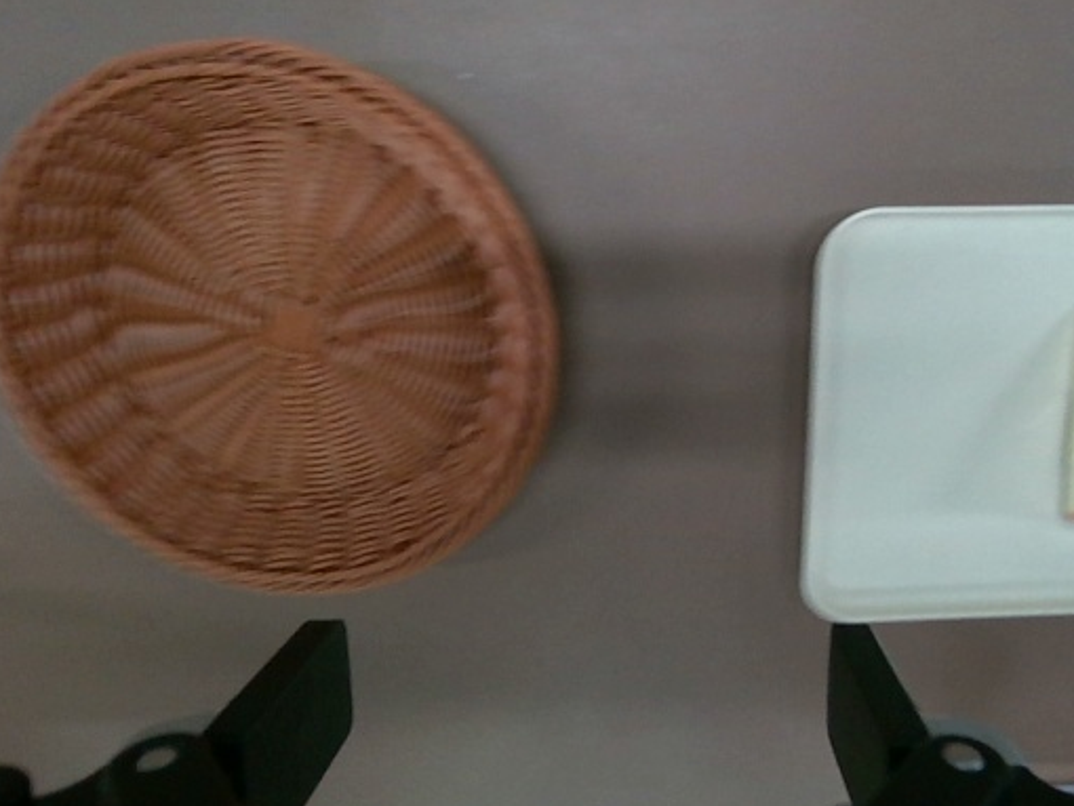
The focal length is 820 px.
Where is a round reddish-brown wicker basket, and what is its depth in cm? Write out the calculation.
Location: (268, 299)
Opposite edges: (268, 43), (268, 588)
Size in the image = 588 − 43 = 545 px
Actual size ≈ 28.9 cm
Depth = focal length × actual size ÷ size in the image = 820 × 28.9 ÷ 545 = 43.5 cm
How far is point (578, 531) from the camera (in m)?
0.514
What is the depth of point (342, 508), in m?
0.483
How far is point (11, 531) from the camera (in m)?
0.505
